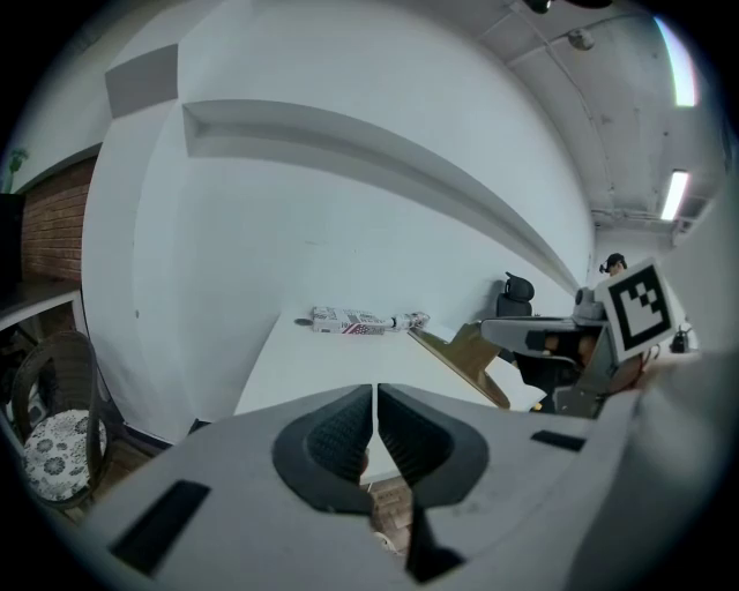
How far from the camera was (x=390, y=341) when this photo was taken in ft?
1.94

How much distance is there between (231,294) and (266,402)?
51.7 centimetres

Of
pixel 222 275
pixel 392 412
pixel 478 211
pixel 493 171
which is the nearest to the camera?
pixel 392 412

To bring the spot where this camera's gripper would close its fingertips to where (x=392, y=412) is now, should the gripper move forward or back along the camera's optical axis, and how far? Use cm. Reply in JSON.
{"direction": "back", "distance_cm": 2.3}

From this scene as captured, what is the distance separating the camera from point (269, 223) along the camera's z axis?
559 mm

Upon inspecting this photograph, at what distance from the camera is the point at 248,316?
23.73 inches

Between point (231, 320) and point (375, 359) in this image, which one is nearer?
point (375, 359)

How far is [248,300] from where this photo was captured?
0.59 metres

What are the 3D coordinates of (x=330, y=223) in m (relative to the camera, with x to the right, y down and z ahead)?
(-0.156, -0.279, 0.634)

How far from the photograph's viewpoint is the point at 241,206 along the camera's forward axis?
0.51m

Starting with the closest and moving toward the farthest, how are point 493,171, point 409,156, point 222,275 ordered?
point 222,275 < point 409,156 < point 493,171

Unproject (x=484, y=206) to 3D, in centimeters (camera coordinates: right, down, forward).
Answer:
(66.1, -52.6, 85.0)

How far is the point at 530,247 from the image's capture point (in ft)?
3.75

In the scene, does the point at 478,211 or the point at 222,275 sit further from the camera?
the point at 478,211

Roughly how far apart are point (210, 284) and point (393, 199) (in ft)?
2.68

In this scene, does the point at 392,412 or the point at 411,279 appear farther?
the point at 411,279

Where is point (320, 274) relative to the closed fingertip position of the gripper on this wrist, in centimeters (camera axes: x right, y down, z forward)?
(-20.8, -13.8, 55.5)

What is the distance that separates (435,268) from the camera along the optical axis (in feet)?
2.75

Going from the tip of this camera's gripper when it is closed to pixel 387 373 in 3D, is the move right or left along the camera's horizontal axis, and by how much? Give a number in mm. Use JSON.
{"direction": "right", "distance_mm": 31}

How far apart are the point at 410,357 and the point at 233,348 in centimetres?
70.2

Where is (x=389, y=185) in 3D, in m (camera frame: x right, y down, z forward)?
(0.078, -0.474, 0.672)

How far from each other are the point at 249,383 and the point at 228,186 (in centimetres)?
67.5

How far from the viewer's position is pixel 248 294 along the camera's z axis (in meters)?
0.59

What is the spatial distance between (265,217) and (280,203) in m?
0.07

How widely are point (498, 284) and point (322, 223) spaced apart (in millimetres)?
1168

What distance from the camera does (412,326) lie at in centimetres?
75.0

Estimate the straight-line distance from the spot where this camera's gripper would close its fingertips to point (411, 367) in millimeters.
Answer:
379
